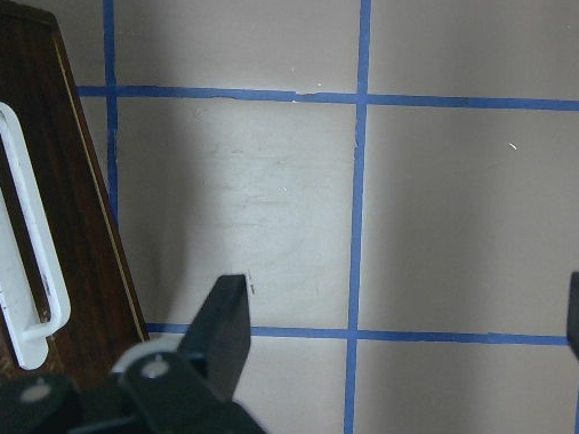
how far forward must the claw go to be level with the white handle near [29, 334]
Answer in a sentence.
The white handle near [29, 334] lies ahead of the gripper tips, along the gripper axis, by 170 mm.
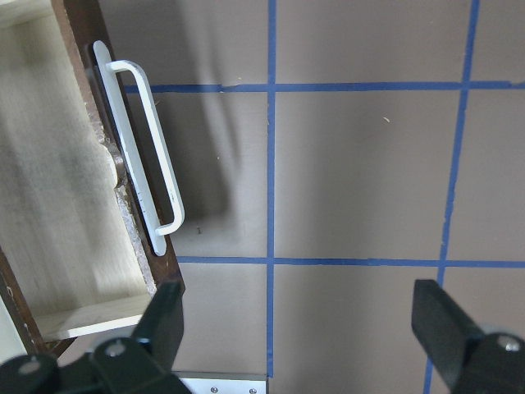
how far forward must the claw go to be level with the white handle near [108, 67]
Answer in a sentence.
The white handle near [108, 67] lies ahead of the gripper tips, along the gripper axis, by 203 mm.
